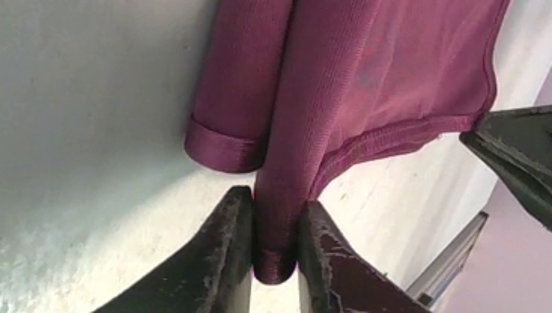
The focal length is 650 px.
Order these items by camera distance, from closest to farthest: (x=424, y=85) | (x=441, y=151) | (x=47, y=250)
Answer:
1. (x=47, y=250)
2. (x=424, y=85)
3. (x=441, y=151)

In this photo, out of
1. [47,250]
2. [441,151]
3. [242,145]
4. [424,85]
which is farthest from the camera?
[441,151]

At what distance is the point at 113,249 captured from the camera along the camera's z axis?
140 millimetres

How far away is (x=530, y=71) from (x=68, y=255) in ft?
1.687

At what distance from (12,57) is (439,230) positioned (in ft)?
1.574

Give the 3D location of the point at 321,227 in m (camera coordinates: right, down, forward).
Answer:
(0.008, 0.013, 0.119)

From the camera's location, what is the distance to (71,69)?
4.10 inches

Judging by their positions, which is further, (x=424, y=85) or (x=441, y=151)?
(x=441, y=151)

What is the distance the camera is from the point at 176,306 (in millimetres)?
84

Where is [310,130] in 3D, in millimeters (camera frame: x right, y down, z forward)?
(8, -6, 142)

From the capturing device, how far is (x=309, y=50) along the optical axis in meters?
0.136

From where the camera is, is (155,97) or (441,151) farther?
(441,151)

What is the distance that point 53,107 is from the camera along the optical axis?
105 millimetres

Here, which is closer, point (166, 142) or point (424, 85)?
point (166, 142)

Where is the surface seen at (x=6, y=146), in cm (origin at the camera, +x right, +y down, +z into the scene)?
(-4.2, -0.2, 10.0)

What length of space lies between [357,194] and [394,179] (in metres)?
0.054

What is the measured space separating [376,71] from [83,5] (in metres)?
0.123

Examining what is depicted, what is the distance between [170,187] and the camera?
14.7 centimetres

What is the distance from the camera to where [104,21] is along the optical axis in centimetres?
10.5

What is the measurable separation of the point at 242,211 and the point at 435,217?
372 mm

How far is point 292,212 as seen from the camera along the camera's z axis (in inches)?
5.82

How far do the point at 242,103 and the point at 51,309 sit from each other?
5.7 centimetres

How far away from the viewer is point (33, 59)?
0.317ft
